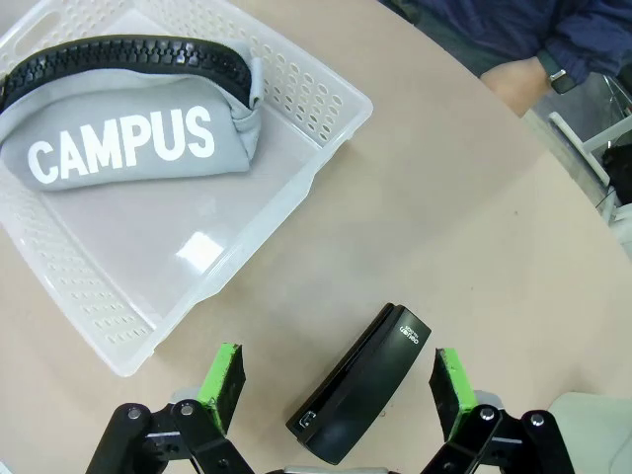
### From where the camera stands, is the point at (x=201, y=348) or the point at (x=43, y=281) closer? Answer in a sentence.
Of the point at (x=43, y=281) and the point at (x=201, y=348), the one nearer the lens is the point at (x=43, y=281).

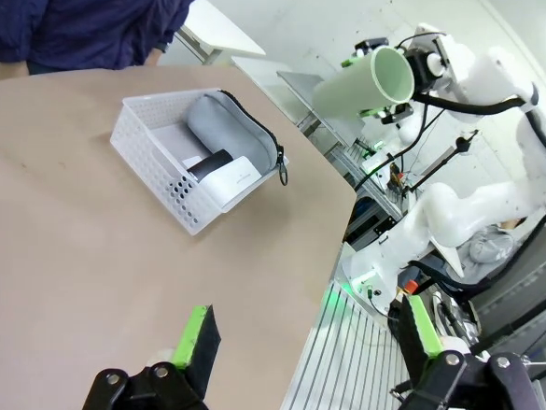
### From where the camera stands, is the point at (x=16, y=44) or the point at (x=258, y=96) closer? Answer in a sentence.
Of the point at (x=258, y=96) and the point at (x=16, y=44), the one nearer the lens is the point at (x=16, y=44).

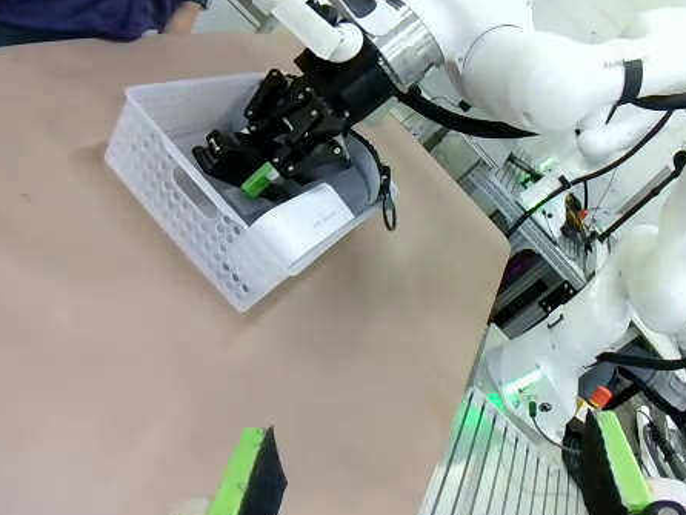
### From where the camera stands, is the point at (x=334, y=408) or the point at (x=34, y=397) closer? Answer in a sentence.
Of the point at (x=34, y=397) and the point at (x=334, y=408), the one nearer the lens is the point at (x=34, y=397).

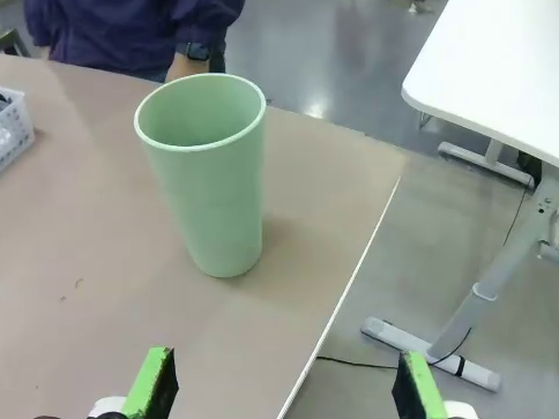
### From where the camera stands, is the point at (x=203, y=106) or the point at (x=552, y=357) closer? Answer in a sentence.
Of the point at (x=552, y=357) and the point at (x=203, y=106), the one nearer the lens is the point at (x=203, y=106).

